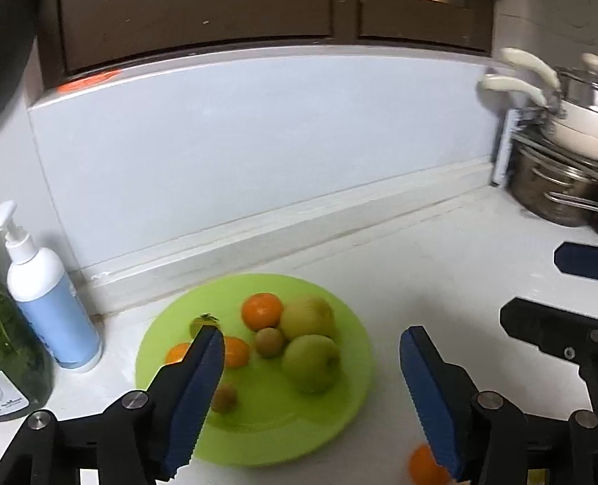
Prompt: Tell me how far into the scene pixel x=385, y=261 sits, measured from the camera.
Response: 44.9 cm

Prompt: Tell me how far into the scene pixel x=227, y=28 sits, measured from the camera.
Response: 35.4 cm

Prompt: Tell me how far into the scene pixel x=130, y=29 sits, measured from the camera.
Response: 30.0 cm

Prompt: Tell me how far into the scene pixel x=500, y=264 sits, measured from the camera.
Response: 43.7 cm

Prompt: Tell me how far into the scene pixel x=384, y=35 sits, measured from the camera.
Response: 45.0 cm

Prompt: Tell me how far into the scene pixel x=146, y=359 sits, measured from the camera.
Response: 30.2 cm

